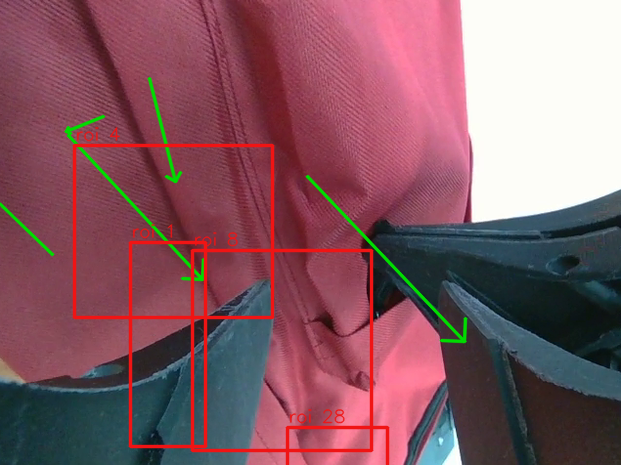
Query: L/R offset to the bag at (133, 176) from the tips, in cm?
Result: 7.2 cm left.
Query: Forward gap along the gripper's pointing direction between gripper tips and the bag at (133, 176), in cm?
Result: 2.1 cm.
